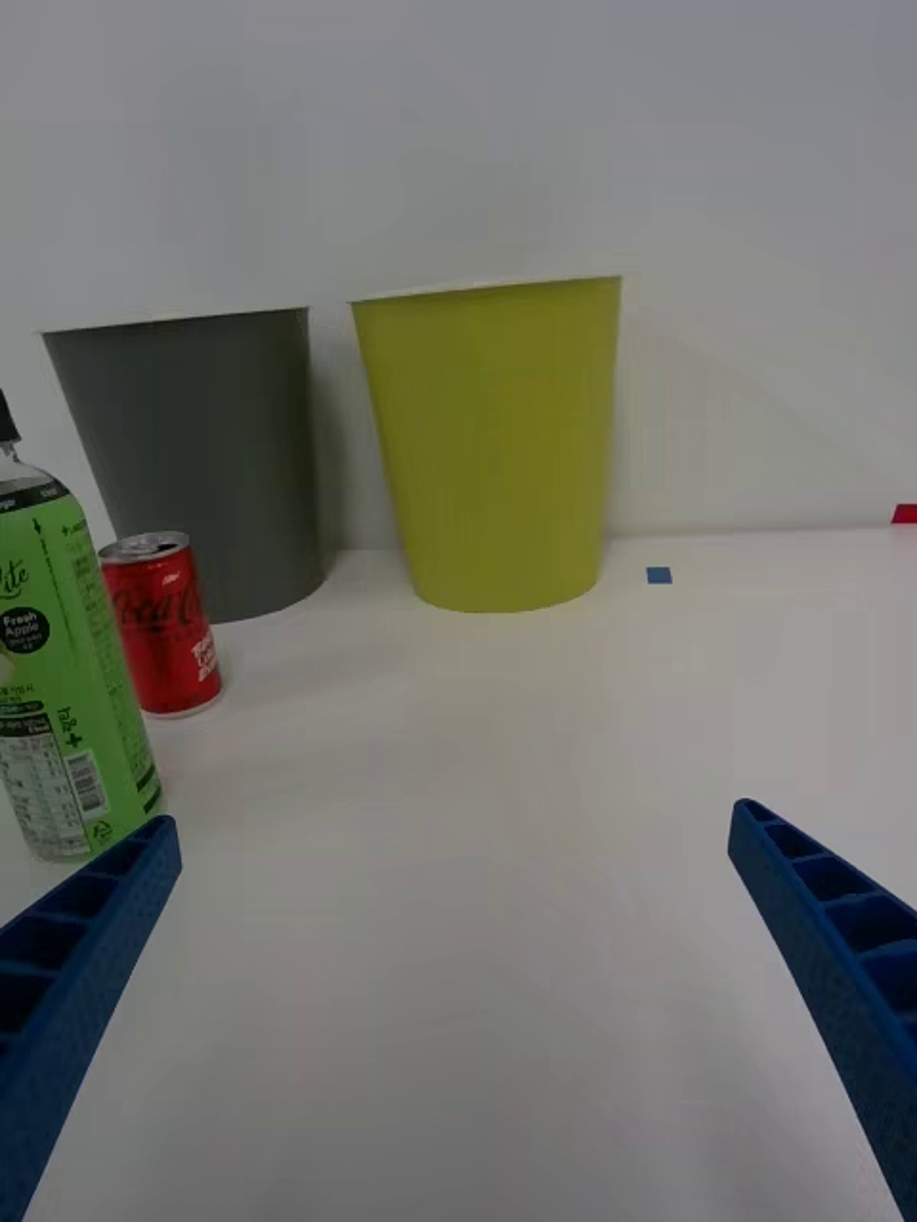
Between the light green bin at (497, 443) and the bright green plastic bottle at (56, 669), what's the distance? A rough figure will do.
Looks like 31 cm.
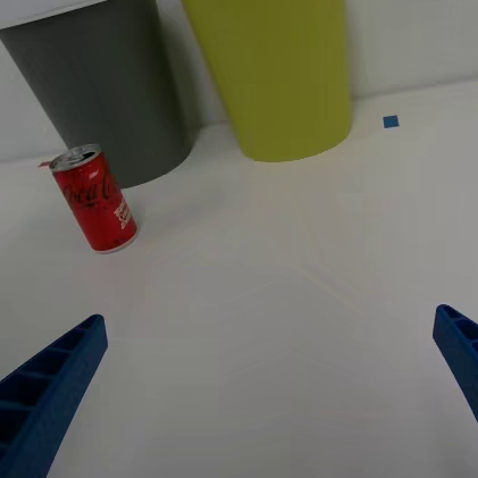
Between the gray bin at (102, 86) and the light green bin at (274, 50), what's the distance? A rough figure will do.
Looks like 21 cm.
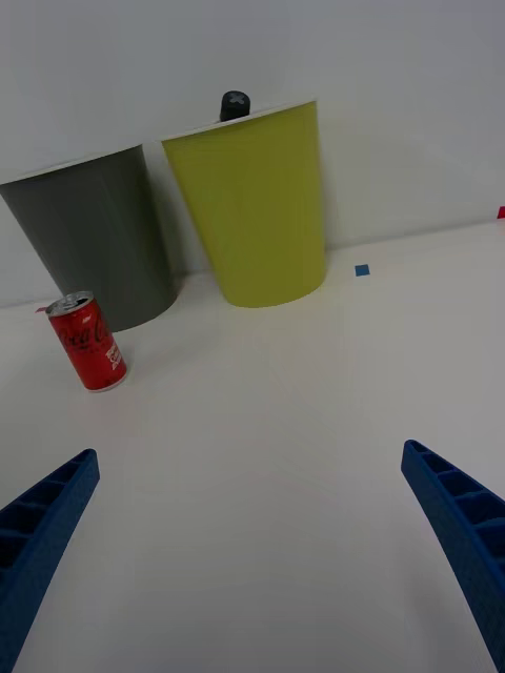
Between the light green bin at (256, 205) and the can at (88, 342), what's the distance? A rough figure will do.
Looks like 24 cm.
